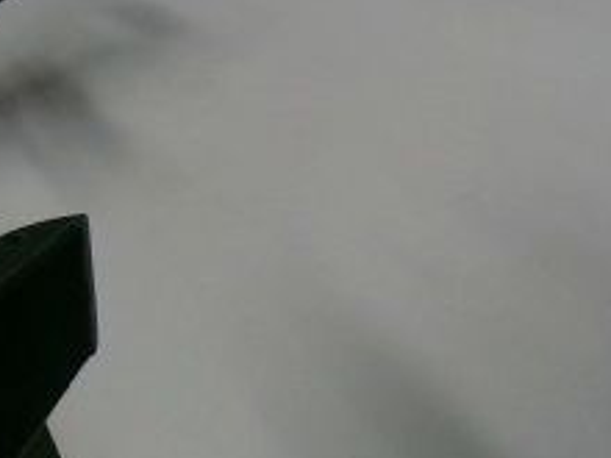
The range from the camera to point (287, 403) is 7.5 in.
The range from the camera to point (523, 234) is 7.6 in.
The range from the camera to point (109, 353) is 9.0 in.
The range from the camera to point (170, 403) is 8.1 in.
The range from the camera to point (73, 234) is 3.5 in.
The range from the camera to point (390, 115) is 9.9 in.
